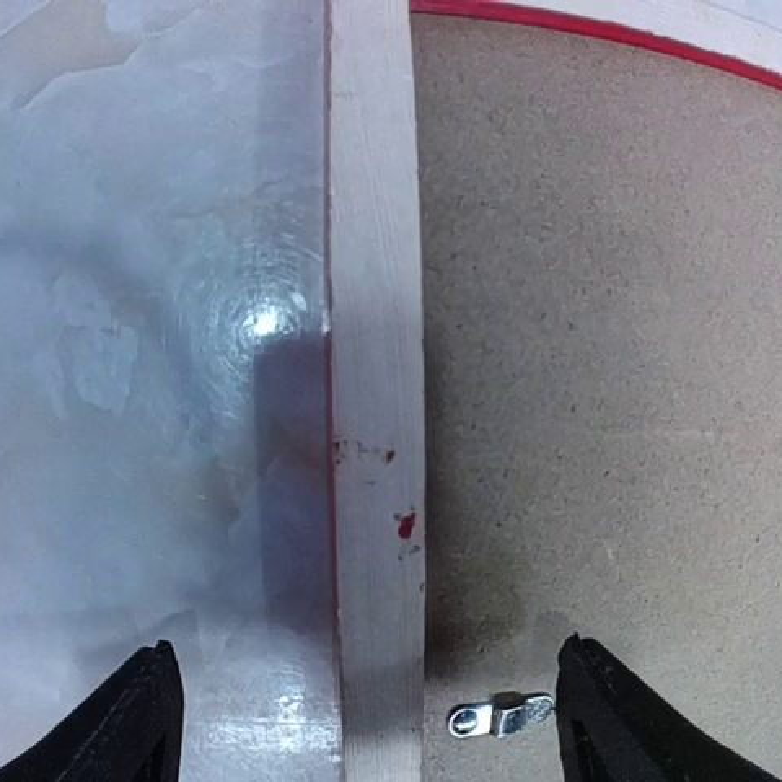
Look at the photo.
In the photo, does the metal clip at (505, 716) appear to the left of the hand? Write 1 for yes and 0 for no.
0

